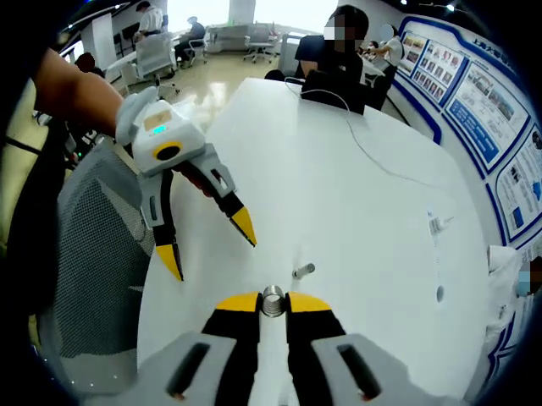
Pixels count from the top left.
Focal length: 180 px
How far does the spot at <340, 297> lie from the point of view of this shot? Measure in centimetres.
~23.8 centimeters

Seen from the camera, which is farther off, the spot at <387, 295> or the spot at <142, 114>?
the spot at <387, 295>

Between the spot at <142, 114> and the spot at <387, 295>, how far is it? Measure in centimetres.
~41.8 centimeters

